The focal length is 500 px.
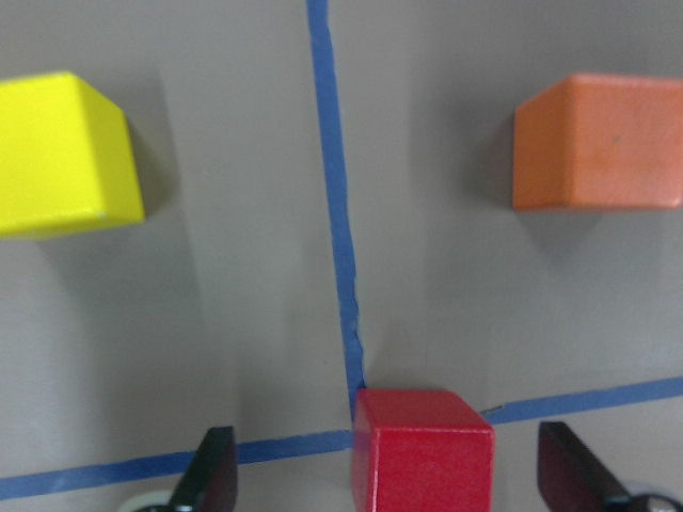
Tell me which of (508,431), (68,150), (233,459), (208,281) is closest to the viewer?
(233,459)

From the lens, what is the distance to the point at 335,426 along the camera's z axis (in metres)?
0.213

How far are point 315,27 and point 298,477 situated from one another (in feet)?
0.605

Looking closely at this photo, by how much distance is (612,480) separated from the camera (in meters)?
0.111

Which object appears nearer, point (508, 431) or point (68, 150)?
point (68, 150)

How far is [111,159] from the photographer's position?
0.175 metres

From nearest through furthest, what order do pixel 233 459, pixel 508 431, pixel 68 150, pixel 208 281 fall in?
1. pixel 233 459
2. pixel 68 150
3. pixel 208 281
4. pixel 508 431

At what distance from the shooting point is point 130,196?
186mm

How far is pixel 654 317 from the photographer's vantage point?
219 mm

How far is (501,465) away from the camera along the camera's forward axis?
0.219 m

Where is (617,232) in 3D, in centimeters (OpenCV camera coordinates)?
(11.4, -1.0, 21.2)

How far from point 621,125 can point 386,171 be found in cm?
8.4

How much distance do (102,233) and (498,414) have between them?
0.181m

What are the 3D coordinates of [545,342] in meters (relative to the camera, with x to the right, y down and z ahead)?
(0.085, 0.038, 0.217)

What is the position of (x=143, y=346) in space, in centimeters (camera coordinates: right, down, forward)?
(-8.2, 3.6, 19.9)

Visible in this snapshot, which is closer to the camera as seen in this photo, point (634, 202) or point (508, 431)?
point (634, 202)

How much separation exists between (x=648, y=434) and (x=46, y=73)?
289 mm

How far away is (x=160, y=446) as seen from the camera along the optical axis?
20.5 centimetres

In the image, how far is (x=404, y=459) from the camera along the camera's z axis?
16.8 cm

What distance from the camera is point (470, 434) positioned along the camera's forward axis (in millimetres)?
169

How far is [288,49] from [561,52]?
110 mm

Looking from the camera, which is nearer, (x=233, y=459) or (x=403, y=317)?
(x=233, y=459)
